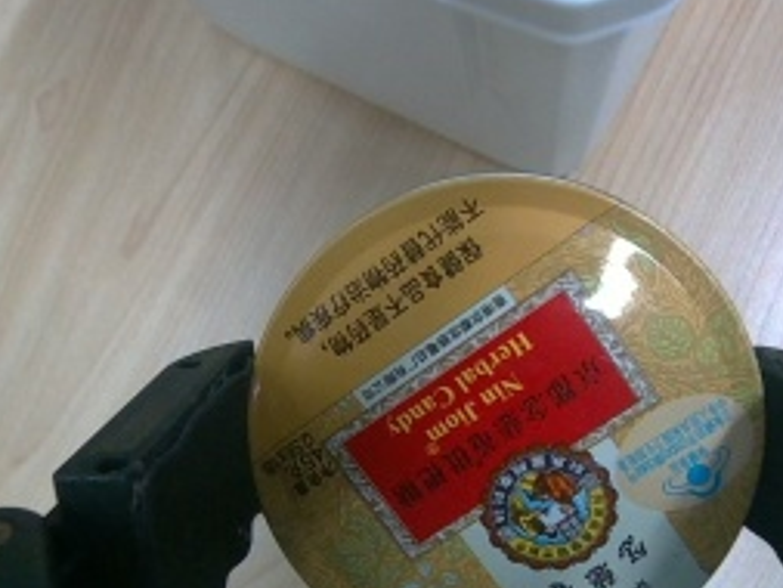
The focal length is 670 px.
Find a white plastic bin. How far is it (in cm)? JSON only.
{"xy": [506, 69], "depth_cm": 16.0}
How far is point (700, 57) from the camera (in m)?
0.23
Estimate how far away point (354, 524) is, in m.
0.09
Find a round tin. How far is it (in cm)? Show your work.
Position in the image: (506, 410)
Edges: (252, 423), (762, 423)
Size in pixels = 762 − 252 = 510 px
True size ≈ 6.8 cm
Depth = focal length × true size ÷ size in pixels = 670 × 6.8 ÷ 510 = 8.9 cm
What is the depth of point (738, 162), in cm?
22.8
